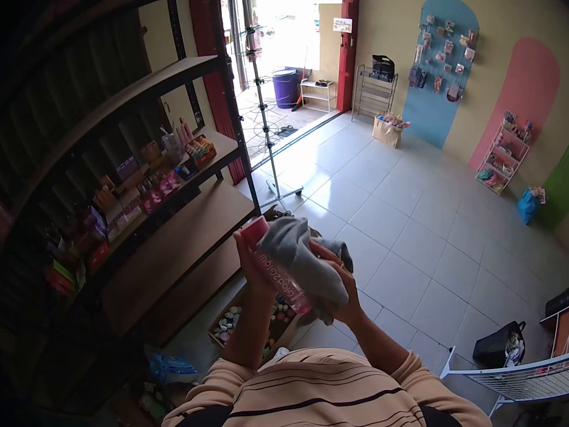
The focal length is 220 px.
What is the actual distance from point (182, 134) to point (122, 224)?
50.5 cm

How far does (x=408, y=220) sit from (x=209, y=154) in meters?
1.534

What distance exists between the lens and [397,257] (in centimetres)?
137.9

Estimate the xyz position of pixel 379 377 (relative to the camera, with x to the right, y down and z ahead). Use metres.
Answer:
(0.123, 0.223, 0.214)

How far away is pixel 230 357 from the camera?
327 millimetres

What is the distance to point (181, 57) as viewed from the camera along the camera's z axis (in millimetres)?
755

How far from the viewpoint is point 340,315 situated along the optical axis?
0.294m

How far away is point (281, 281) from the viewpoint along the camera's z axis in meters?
0.306

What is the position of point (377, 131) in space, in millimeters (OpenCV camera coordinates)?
(1009, -921, 2151)

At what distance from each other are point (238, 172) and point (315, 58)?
6.357ft

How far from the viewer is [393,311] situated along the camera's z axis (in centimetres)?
116.9

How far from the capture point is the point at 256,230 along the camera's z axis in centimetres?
31.2

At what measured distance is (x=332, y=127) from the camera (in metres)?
2.402

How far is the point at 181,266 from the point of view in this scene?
100.6 cm

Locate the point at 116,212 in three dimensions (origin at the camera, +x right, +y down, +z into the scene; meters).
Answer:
(-0.720, -0.010, 0.725)
